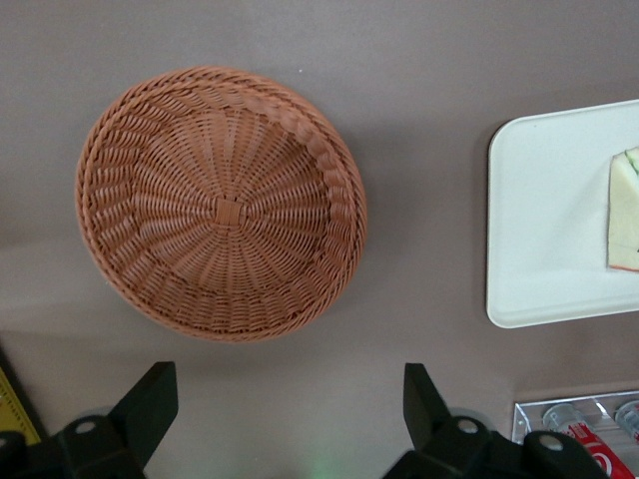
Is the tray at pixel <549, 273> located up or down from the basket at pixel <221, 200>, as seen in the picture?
Down
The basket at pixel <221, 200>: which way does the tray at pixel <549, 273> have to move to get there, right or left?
Left
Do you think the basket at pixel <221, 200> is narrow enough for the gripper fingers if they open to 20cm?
No
